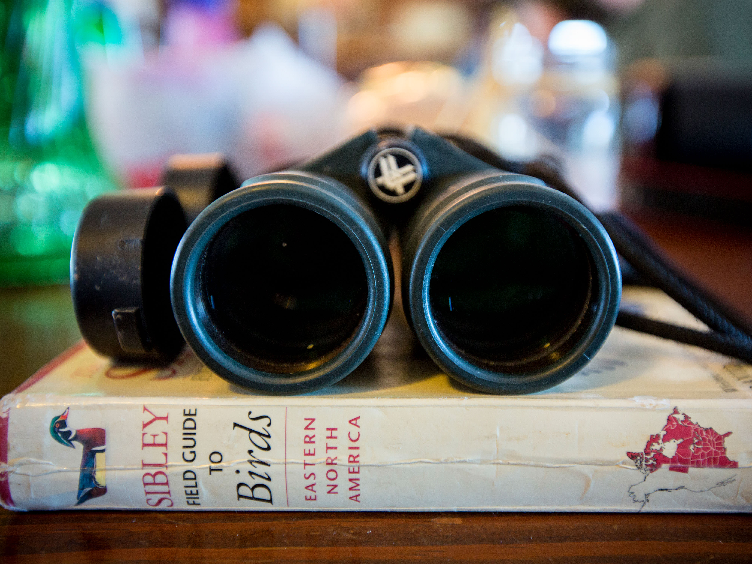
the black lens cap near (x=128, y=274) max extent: 42 mm.
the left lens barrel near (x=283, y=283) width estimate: 52 mm.
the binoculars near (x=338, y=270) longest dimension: 135 mm.
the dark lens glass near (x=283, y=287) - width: 42 mm.
